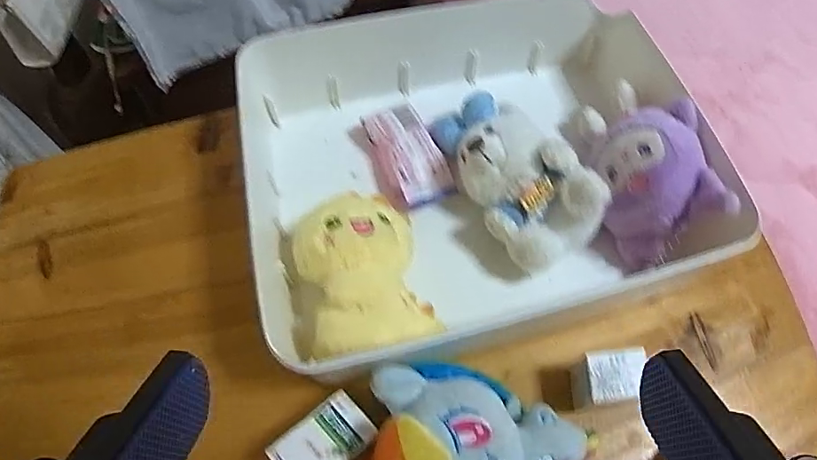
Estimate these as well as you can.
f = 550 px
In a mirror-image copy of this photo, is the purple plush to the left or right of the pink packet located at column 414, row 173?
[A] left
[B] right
A

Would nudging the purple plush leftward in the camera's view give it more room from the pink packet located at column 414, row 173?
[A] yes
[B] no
B

